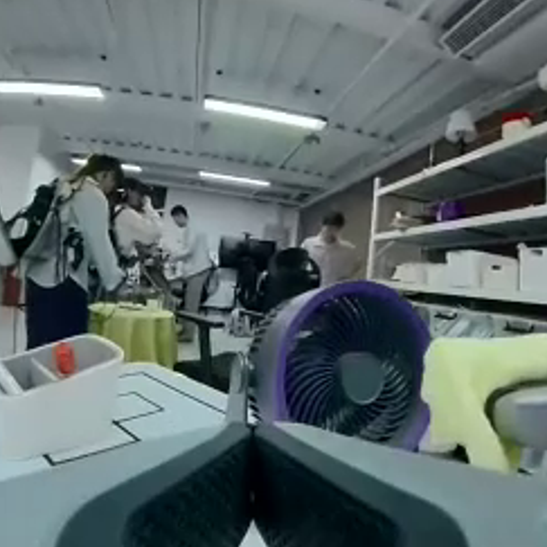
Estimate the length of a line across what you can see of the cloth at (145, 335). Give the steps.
Actual span ≈ 47.1 cm
Opposite edges: (90, 326), (176, 340)
Span in pixels = √((176 - 90)² + (340 - 326)²) = 87 px
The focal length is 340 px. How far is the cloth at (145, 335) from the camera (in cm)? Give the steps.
Depth = focal length · actual span / span in pixels = 340 · 47.1 / 87 = 184.1 cm
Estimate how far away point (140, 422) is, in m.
0.36
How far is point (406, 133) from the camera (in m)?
3.93
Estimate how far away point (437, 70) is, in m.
2.60
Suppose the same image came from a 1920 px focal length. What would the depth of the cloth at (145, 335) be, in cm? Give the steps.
Depth = focal length · actual span / span in pixels = 1920 · 47.1 / 87 = 1039.4 cm
